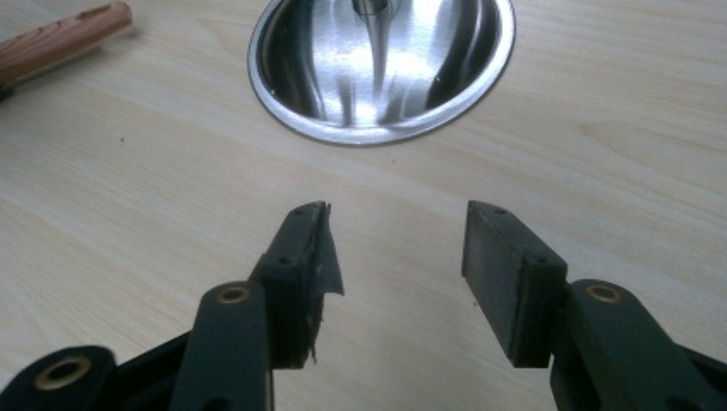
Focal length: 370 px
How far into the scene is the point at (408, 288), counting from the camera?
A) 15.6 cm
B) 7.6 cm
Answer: A)
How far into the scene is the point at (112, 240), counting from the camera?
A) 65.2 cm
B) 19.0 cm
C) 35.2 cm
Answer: B)
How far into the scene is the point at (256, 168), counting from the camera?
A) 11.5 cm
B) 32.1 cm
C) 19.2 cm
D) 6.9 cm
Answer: C)
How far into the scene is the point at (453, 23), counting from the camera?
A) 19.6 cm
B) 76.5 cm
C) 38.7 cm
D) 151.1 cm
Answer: A)
